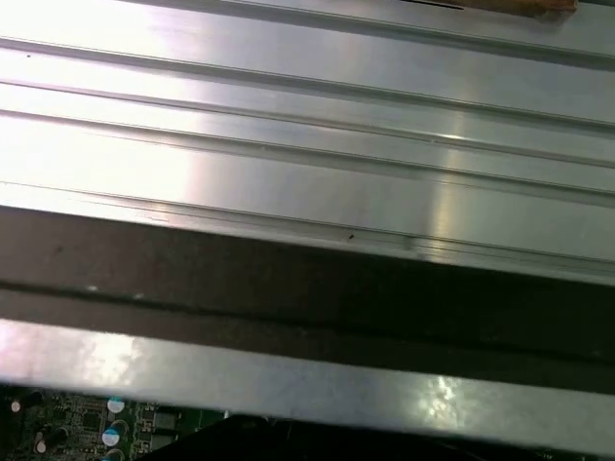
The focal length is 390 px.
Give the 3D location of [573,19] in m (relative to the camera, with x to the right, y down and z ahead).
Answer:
(0.154, -0.122, 0.224)

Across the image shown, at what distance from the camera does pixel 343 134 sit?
0.721 ft

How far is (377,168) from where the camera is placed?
0.221m

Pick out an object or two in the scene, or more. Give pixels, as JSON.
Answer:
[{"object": "case wall", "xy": [308, 299]}]

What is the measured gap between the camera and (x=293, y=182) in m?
0.219

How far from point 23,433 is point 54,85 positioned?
0.182 metres

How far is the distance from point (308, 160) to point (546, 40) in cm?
15.3

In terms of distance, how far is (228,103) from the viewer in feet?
0.708

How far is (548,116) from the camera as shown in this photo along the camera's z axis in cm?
21.7

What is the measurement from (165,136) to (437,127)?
15.4 cm

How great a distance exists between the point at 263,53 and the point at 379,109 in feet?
0.235

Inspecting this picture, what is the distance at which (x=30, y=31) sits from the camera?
210 millimetres

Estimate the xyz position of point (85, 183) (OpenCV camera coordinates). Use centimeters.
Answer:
(-12.4, -2.6, 21.5)

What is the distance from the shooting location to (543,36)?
0.725ft

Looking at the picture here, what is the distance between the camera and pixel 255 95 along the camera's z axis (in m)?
0.215
